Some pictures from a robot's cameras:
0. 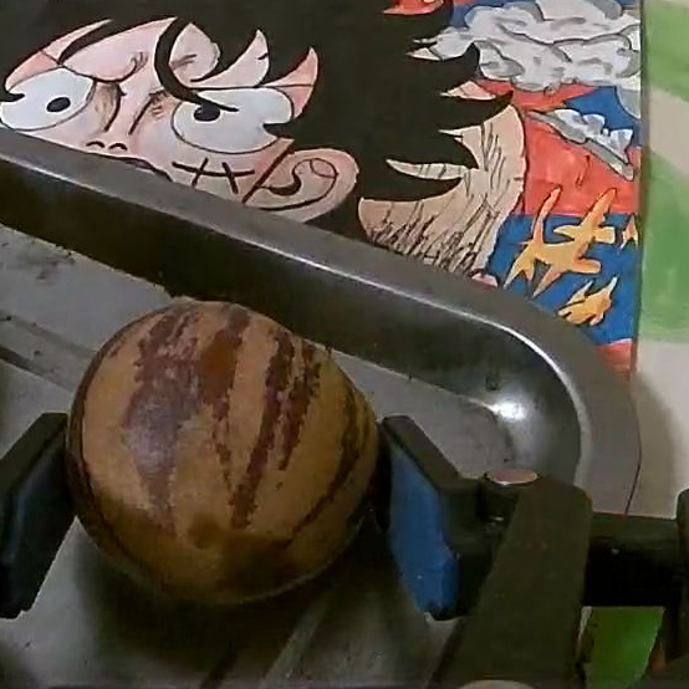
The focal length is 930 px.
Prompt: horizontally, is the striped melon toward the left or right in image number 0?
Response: left

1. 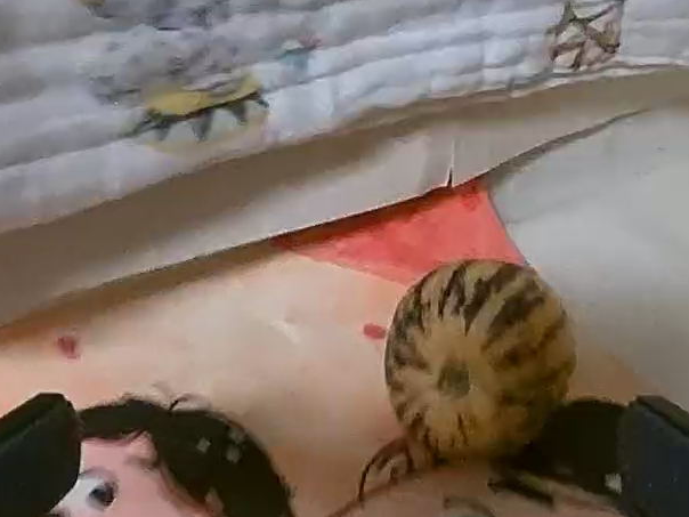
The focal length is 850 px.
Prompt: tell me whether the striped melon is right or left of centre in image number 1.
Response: right

